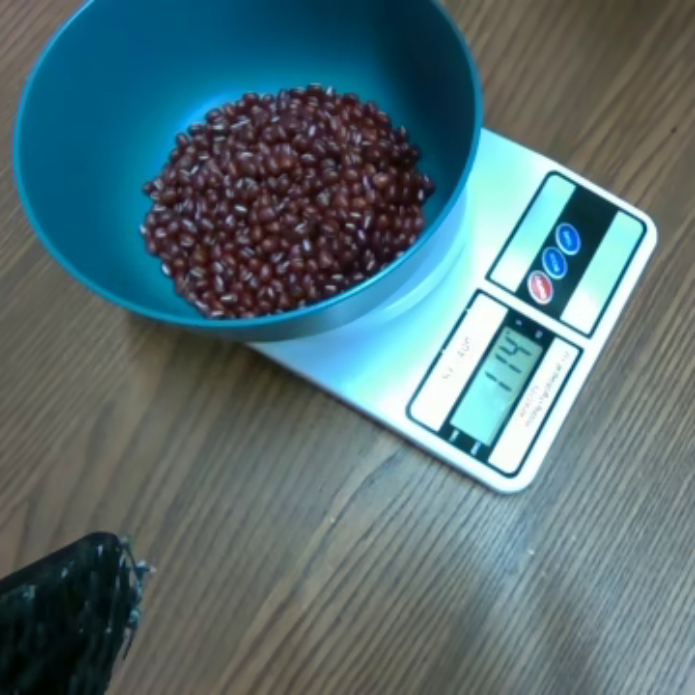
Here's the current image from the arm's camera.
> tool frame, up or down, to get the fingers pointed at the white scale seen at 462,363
You'd move down.
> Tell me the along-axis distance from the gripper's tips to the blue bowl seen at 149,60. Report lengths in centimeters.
22.1 cm along the approach axis.
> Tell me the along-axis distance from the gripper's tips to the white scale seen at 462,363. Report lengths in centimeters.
17.6 cm along the approach axis.
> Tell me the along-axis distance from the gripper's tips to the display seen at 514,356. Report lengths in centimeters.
18.0 cm along the approach axis.
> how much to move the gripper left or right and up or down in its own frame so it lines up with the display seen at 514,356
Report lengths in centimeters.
Go 3.5 cm right and 5.4 cm down.
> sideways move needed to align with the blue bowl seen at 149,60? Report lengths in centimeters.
12.3 cm left.
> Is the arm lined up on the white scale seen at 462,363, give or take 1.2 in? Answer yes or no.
No
